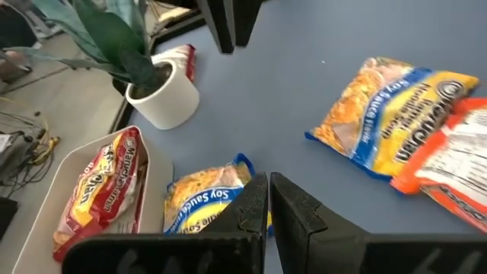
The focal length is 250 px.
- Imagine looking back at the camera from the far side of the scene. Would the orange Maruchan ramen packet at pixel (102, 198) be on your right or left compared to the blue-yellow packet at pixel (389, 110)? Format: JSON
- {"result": "right"}
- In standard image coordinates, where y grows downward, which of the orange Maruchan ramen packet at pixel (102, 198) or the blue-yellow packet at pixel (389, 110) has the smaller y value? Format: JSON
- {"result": "the blue-yellow packet"}
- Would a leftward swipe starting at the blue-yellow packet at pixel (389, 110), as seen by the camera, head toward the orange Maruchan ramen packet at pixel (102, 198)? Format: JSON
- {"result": "yes"}
